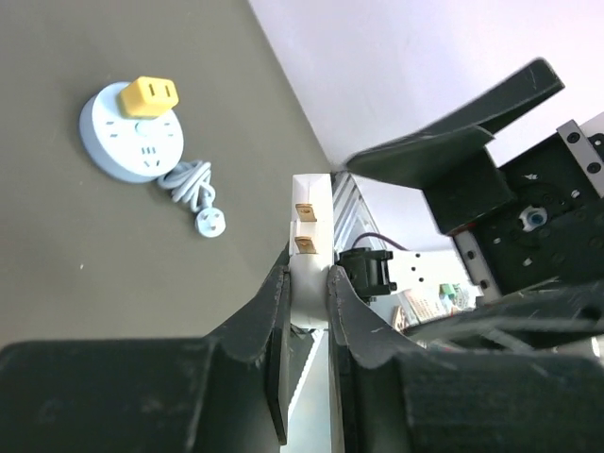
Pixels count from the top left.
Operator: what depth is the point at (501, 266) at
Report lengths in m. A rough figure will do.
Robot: I'd say 0.23 metres.
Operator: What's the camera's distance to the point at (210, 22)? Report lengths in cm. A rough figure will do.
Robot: About 55 centimetres from the camera.
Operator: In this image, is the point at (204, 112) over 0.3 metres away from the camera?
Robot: Yes
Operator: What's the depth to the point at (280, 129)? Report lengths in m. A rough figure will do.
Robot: It's about 0.66 metres away.
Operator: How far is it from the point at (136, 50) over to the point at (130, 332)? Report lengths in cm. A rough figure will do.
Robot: It comes to 32 centimetres.
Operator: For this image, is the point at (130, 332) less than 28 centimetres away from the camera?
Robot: No
